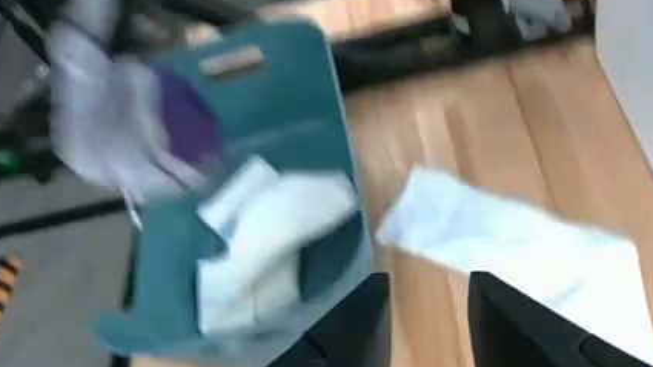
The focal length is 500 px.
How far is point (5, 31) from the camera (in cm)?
254.5
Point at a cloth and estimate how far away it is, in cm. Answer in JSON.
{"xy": [475, 231], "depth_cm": 42.0}
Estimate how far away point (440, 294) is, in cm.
40.0
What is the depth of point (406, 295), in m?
0.405
